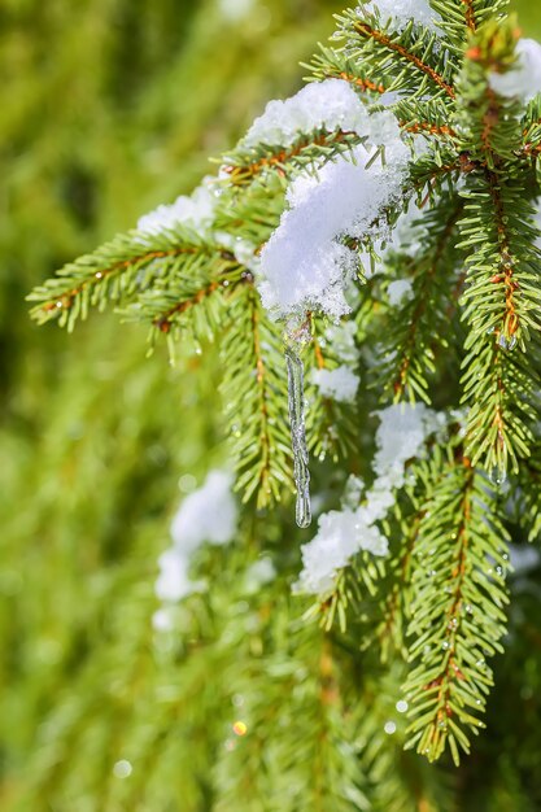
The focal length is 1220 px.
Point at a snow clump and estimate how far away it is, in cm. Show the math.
Pixel: (327, 221)
Edge pixels: (275, 314), (395, 119)
Size in pixels = √((395 − 275)² + (314 − 119)²) = 229 px
Real size ≈ 7.3 cm
Distance = focal length × real size ÷ size in pixels = 1220 × 7.3 ÷ 229 = 38.9 cm
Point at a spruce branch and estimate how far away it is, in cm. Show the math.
Pixel: (456, 610)
Edge pixels: (437, 758), (466, 459)
Size in pixels = √((466 − 437)² + (758 − 459)²) = 300 px
Real size ≈ 10.2 cm
Distance = focal length × real size ÷ size in pixels = 1220 × 10.2 ÷ 300 = 41.5 cm
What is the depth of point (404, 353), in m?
0.43
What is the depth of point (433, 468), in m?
0.44
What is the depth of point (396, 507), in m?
0.44
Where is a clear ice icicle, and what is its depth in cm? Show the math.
Pixel: (299, 435)
Edge pixels: (291, 346), (305, 525)
Size in pixels = √((305 − 291)² + (525 − 346)²) = 180 px
Real size ≈ 6.0 cm
Distance = focal length × real size ÷ size in pixels = 1220 × 6.0 ÷ 180 = 40.7 cm
